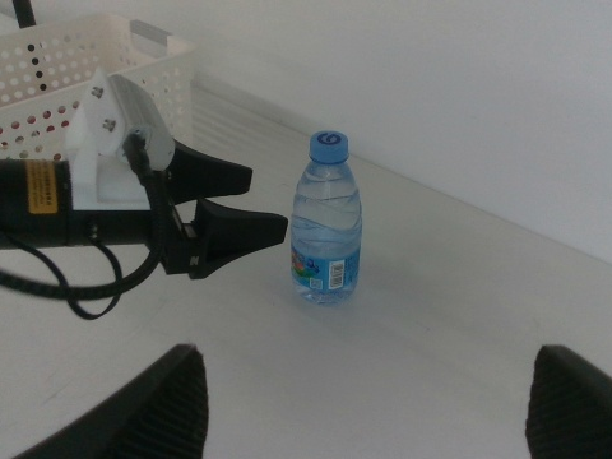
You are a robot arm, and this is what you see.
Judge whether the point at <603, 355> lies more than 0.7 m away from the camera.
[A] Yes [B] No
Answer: [B] No
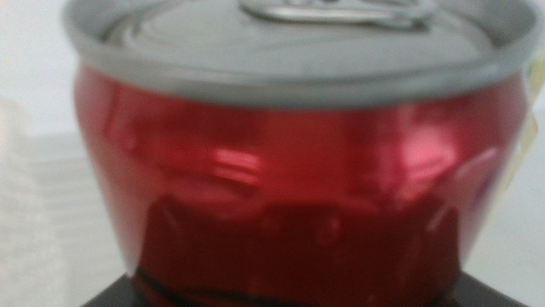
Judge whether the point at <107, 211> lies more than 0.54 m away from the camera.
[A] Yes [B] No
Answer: [B] No
